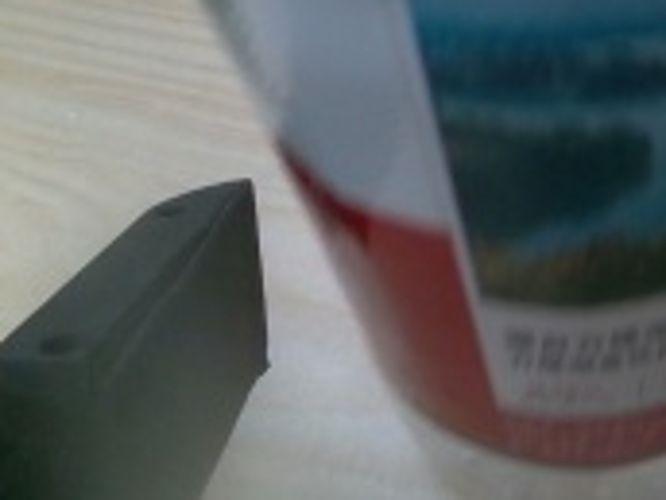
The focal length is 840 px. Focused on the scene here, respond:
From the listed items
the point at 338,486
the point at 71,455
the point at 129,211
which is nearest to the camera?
the point at 71,455

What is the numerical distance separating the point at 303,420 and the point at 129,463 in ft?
0.279

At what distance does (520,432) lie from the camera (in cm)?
10.1

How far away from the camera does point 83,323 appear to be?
7.5 centimetres

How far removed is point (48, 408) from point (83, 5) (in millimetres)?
186

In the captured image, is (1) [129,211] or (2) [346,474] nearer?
(2) [346,474]

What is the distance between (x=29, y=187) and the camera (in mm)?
205

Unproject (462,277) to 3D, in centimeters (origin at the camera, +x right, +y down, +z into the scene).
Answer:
(1.2, 0.3, 8.0)

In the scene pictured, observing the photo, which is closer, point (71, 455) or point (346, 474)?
point (71, 455)

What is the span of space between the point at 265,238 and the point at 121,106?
56 mm

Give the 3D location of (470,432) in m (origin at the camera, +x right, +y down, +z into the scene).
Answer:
(0.018, 0.023, 0.107)

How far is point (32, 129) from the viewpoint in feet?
0.702

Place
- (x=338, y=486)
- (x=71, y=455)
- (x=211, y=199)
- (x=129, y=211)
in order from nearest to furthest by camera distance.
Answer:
(x=71, y=455) → (x=211, y=199) → (x=338, y=486) → (x=129, y=211)

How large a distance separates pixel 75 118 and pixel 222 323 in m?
0.134

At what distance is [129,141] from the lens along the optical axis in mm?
204

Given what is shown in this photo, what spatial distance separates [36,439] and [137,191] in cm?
12.8

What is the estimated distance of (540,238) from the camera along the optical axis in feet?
0.236

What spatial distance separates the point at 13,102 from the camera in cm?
22.1

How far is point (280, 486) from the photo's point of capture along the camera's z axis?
0.508ft

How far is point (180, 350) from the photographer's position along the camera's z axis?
0.275ft

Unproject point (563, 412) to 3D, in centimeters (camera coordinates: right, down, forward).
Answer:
(2.6, 1.9, 9.5)
